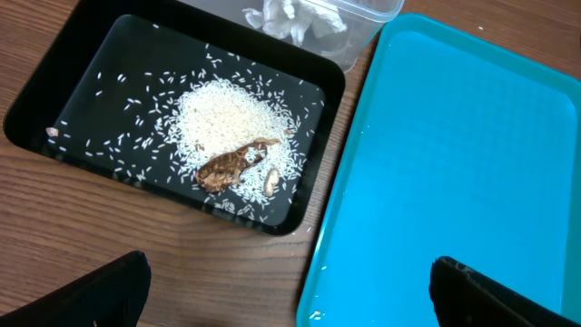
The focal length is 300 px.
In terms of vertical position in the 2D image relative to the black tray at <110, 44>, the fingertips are further down.
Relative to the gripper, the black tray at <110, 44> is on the left.
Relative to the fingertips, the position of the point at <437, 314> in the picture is lower.
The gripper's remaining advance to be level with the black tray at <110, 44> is 26 cm.
